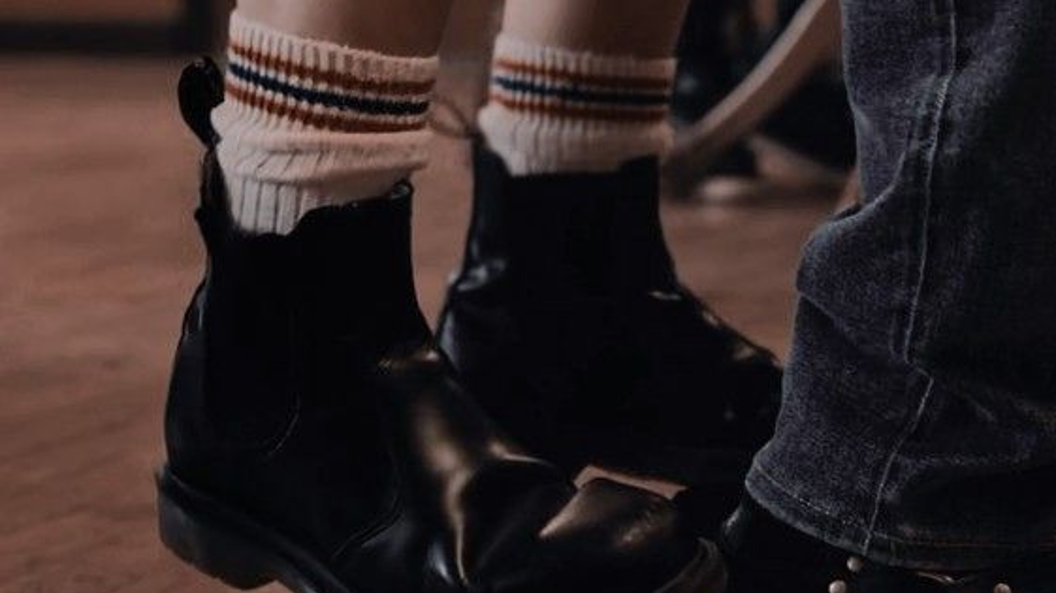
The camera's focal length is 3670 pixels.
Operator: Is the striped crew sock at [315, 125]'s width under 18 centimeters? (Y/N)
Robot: Y
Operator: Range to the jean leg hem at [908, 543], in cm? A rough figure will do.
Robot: Roughly 152 centimeters
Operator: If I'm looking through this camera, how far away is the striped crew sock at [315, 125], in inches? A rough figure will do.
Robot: Roughly 61 inches
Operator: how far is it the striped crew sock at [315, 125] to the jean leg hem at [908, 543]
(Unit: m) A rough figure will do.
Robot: Roughly 0.30 meters
